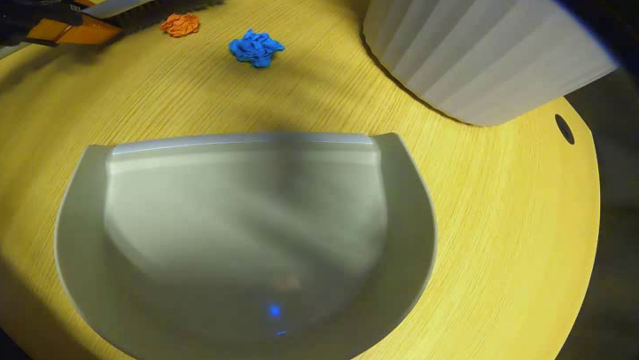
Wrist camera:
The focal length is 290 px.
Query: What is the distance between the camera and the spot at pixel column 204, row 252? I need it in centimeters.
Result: 14.7 cm
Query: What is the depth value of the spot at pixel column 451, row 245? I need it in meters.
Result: 0.203 m
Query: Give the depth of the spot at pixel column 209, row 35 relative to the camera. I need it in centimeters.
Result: 23.4 cm
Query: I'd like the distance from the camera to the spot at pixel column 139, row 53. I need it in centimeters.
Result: 21.8 cm
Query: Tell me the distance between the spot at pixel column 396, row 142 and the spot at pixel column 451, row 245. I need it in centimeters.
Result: 10.1 cm
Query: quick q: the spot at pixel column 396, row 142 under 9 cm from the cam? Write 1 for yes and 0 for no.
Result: 0
